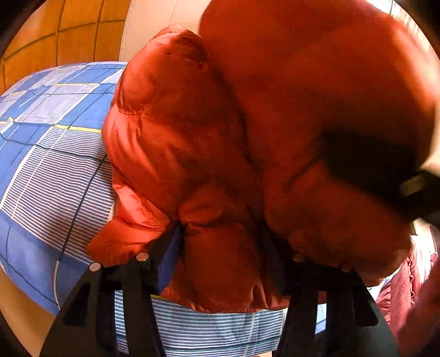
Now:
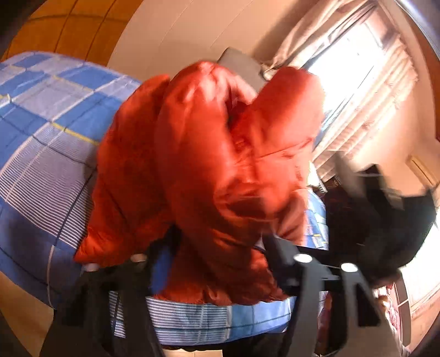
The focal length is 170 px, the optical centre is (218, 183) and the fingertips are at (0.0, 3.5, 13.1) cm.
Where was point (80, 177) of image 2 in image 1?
[88, 172]
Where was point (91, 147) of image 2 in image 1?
[99, 137]
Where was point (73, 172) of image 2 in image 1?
[79, 168]
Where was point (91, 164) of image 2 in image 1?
[99, 155]
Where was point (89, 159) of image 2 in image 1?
[96, 150]
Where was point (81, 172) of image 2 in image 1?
[89, 166]
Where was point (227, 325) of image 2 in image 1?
[280, 333]
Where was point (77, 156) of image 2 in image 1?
[84, 150]
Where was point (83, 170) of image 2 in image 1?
[91, 163]
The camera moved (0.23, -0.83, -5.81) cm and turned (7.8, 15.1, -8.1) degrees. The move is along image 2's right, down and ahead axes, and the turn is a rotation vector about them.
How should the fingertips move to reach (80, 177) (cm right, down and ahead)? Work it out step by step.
In image 1: (88, 172)
Lens distortion: significant, but it mostly cancels in the depth
Without the rotation = (88, 172) rotated by (-7.8, -15.1, 8.1) degrees = (1, 168)
Parallax in x = 1 - 80 = -79 px
Pixels from centre = 1 - 218 = -217 px
Depth = (focal length * move right - pixels from centre * move ahead) / parallax = (170 * 0.23 - (-217) * (-5.81)) / (-79) = (39.1 - 1260.77) / (-79) = -1221.67 / (-79) = 15.5 cm
Right of the camera: about -16.7 cm
Down from the camera: about -0.8 cm
Offset = (right, down, depth) - fingertips = (-16.7, -0.8, 15.5) - (0.0, 3.5, 13.1) = (-16.7, -4.3, 2.4) cm
Between the fingers? no
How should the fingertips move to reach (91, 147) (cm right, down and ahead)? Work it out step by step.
In image 1: (99, 137)
Lens distortion: too large to triangulate
Depth by eye: about 18.7 cm
Right of the camera: about -17.9 cm
Down from the camera: about -5.2 cm
Offset = (right, down, depth) - fingertips = (-17.9, -5.2, 18.7) - (0.0, 3.5, 13.1) = (-17.9, -8.7, 5.6) cm
Between the fingers? no
